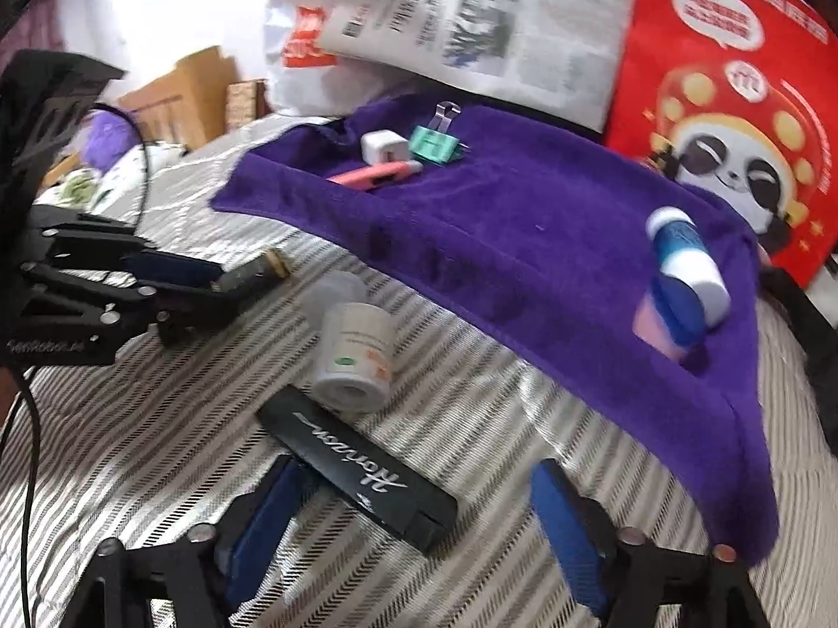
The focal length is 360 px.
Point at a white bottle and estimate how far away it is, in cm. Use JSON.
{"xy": [354, 355], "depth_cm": 11.4}
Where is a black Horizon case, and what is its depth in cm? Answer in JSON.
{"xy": [361, 467], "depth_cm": 11.0}
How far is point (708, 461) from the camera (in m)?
0.096
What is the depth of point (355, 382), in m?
0.112
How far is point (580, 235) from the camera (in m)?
0.192
